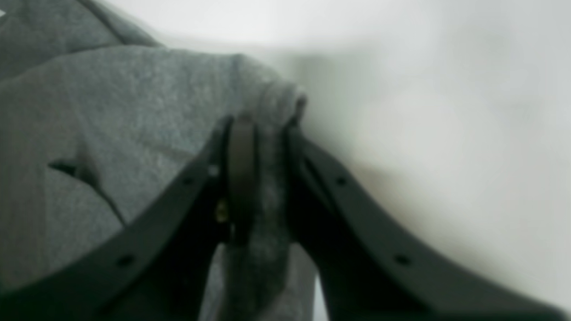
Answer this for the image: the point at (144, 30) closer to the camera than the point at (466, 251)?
nope
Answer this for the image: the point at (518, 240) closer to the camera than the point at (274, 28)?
yep
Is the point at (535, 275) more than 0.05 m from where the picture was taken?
yep
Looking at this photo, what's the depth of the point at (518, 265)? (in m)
About 0.088 m.
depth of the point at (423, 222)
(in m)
It's about 0.100 m away.
